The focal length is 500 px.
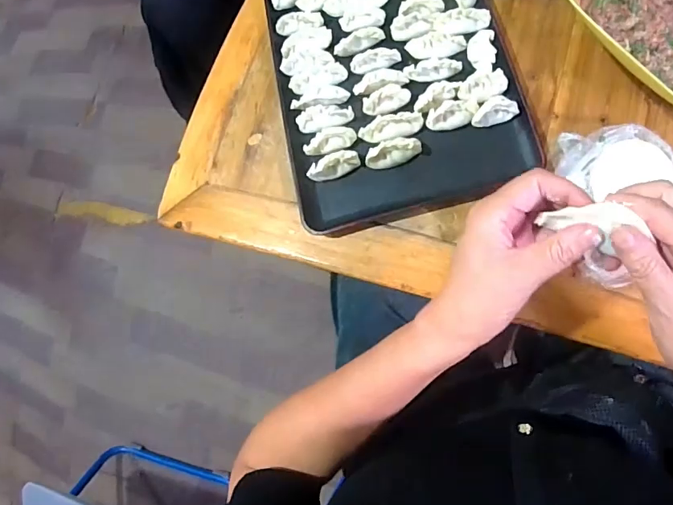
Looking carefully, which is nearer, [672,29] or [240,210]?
[672,29]

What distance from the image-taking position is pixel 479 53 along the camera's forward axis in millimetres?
440

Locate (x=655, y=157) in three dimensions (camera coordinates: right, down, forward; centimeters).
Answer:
(28.2, -9.8, 37.7)

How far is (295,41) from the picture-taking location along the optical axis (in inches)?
19.28

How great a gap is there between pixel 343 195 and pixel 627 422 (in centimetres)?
32.8

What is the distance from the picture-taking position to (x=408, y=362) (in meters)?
0.311

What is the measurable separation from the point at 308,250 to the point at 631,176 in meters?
0.307

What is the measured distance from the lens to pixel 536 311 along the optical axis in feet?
1.369

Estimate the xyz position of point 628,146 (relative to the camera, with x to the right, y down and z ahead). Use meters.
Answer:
(0.255, -0.105, 0.383)

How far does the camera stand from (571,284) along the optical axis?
407 millimetres

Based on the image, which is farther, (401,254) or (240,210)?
(240,210)

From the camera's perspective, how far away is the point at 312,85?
1.562 feet

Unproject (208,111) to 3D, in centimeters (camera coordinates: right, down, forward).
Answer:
(-14.6, -15.7, 52.3)

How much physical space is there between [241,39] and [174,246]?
806 mm

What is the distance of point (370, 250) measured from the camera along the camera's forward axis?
17.97 inches

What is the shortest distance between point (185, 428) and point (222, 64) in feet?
3.062

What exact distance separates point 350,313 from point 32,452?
143.1 cm

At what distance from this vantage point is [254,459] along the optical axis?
1.238 feet

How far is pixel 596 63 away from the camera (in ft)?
1.400

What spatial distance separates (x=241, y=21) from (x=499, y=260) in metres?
0.436
